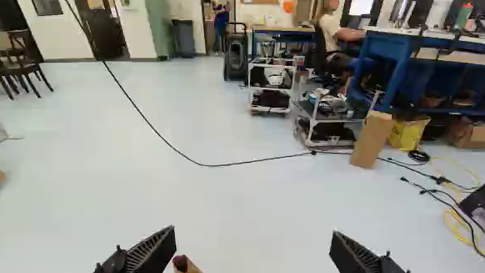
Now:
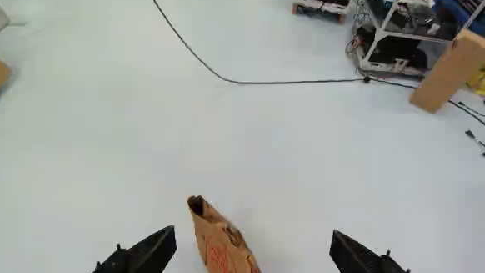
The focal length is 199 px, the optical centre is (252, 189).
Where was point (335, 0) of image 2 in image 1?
[279, 105]
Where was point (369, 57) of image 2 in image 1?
[310, 137]
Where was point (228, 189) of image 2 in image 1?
[210, 253]
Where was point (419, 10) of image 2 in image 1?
[337, 104]
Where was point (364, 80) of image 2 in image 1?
[312, 153]
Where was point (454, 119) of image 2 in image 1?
[388, 171]
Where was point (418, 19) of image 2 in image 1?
[338, 109]
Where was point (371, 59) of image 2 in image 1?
[312, 139]
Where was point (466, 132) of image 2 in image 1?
[400, 178]
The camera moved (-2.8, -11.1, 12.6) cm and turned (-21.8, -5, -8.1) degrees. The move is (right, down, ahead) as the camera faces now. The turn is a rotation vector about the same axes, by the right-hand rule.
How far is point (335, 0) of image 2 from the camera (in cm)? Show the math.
Match in image 1: (279, 105)
Lens distortion: small
Corrected for the turn = (279, 105) rotated by (21.8, 5, 8.1) degrees = (330, -3)
Parallax in x = 330 - 335 = -5 px, too small to triangulate
Estimated depth ~ 172.3 cm
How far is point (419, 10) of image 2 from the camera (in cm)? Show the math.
Match in image 1: (337, 104)
Lens distortion: too large to triangulate
Estimated depth ~ 138.1 cm
